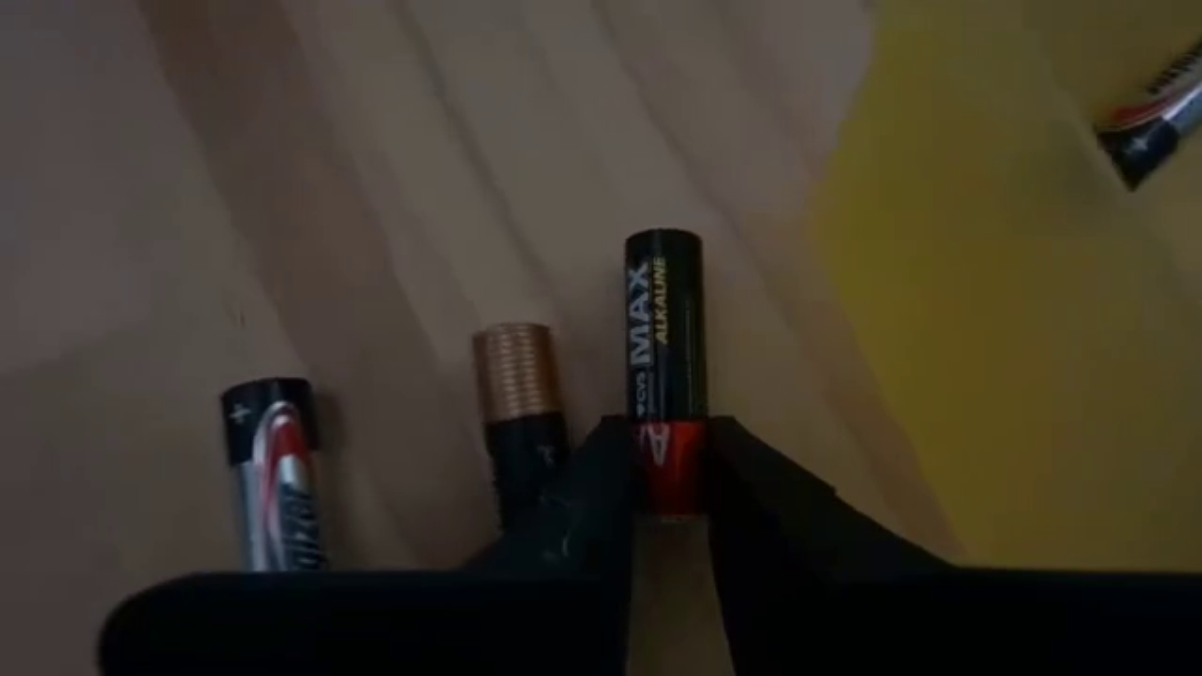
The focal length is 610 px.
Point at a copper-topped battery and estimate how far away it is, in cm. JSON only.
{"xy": [511, 346], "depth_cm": 10.7}
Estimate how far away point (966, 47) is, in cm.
13.4
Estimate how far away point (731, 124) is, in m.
0.127
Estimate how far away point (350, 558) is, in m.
0.105
